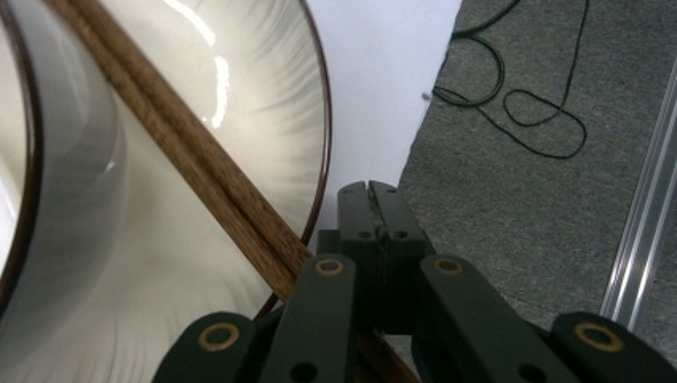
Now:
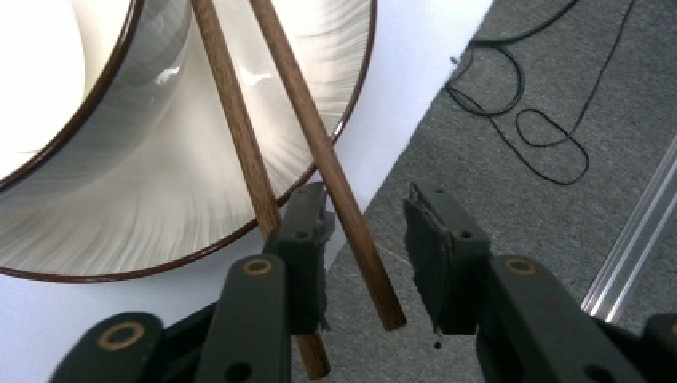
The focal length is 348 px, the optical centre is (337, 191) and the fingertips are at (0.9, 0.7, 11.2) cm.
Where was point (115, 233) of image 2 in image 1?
[97, 365]
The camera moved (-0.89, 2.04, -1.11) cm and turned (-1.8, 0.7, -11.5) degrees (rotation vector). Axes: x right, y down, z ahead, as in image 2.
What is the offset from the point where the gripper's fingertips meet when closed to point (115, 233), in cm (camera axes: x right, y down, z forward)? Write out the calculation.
Match in image 1: (97, 365)
Lens distortion: small
With the camera's turn undone = (97, 365) rotated by (1.8, -0.7, 11.5) degrees = (65, 302)
Disparity in y = 302 − 233 = 69 px
Pixels from centre = 302 − 191 = 111 px
Depth = (focal length × move down − pixels from centre × move ahead) / disparity = (348 × 2.04 − 111 × (-1.11)) / 69 = (709.92 − (-123.21)) / 69 = 833.13 / 69 = 12.1 cm
Right of the camera = (x − centre x) × depth / focal length = (115 − 337) × 12.1 / 348 = -7.7 cm
Down from the camera = (y − centre y) × depth / focal length = (233 − 191) × 12.1 / 348 = 1.5 cm
From the fingertips = (right, down, depth) − fingertips = (-7.7, 1.5, 12.1) − (0.9, 0.7, 11.2) = (-8.6, 0.8, 0.9) cm
Between the fingers? no
